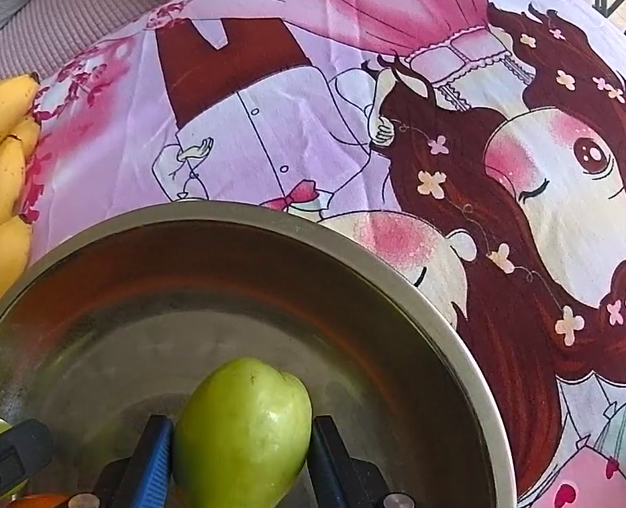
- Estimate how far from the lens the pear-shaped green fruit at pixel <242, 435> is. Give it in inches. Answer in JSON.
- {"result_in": 3.7}
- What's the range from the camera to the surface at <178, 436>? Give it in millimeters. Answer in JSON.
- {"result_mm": 104}
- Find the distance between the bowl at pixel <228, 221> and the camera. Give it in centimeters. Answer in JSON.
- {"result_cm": 13.9}
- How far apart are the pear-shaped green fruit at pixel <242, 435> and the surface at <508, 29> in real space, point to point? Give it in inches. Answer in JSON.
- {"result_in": 9.6}
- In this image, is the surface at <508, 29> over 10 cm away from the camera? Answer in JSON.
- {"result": true}
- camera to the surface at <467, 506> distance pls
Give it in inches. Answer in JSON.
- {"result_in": 4.0}
